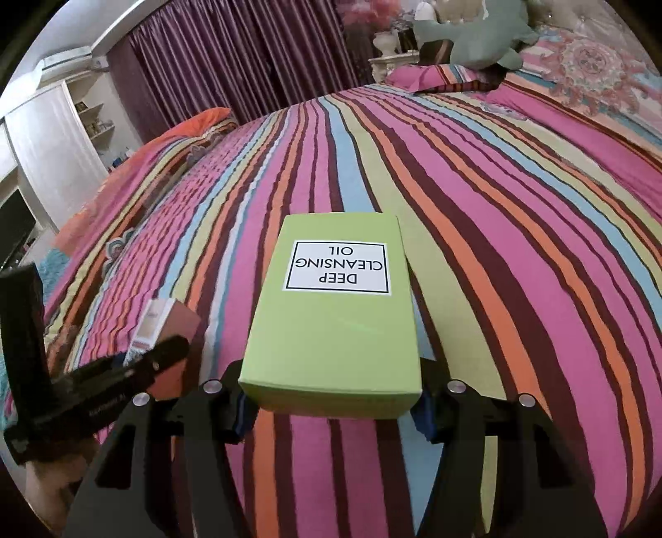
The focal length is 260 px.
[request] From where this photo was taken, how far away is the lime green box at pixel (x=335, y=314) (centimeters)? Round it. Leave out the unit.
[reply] 9
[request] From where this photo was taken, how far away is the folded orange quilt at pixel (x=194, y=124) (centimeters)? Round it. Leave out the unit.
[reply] 96
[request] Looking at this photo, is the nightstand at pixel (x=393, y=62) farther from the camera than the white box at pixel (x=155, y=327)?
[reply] Yes
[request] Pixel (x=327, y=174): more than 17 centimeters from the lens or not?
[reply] Yes
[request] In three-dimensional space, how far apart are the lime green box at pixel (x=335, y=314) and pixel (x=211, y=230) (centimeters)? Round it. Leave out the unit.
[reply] 33
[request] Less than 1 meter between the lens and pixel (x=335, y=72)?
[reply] No
